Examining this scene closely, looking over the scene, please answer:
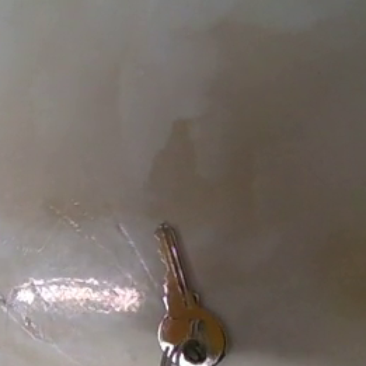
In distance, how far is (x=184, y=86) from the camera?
3.83 inches

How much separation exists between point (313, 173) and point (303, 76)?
16 mm

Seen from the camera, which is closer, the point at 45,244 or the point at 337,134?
the point at 337,134

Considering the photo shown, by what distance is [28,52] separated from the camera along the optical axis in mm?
104

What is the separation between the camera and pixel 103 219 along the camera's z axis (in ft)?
0.353

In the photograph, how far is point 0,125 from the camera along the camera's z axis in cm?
10.9

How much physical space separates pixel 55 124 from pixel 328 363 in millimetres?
69

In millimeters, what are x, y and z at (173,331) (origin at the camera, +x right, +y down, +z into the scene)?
(-2, 30, 108)

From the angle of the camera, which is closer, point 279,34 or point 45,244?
point 279,34

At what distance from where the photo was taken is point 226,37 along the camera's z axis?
9.3 centimetres

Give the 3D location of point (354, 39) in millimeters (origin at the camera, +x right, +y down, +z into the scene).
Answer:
(26, -22, 88)

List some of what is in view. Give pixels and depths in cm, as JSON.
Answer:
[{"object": "small silver key", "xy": [180, 309], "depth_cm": 10.6}]

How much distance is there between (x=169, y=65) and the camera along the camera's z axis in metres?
0.097

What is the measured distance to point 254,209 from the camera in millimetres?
99

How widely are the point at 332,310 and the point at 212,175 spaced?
0.107 feet

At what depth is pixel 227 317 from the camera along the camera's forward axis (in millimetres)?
105

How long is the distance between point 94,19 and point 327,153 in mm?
46
